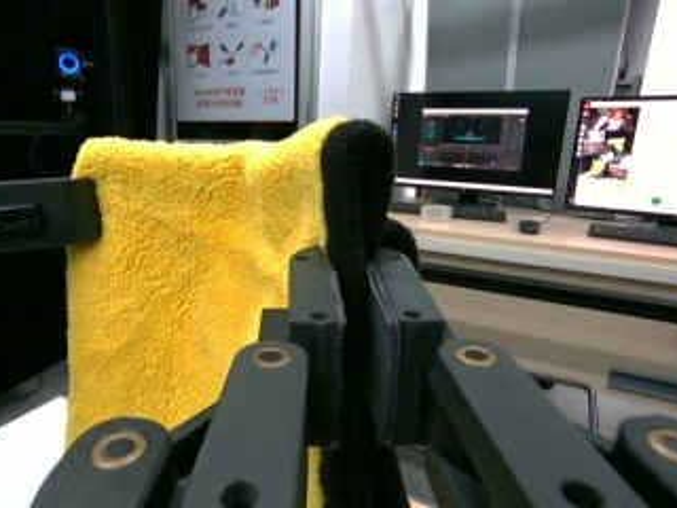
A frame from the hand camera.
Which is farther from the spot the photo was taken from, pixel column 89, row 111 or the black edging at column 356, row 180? Pixel column 89, row 111 is more distant.
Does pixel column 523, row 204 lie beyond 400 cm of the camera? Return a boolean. false
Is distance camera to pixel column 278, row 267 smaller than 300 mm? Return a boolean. true
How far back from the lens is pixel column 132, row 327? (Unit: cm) It's 16.4 cm away.
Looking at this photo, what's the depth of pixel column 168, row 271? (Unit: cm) That's 16.3 cm.
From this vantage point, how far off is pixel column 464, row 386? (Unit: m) Maybe 0.063 m.
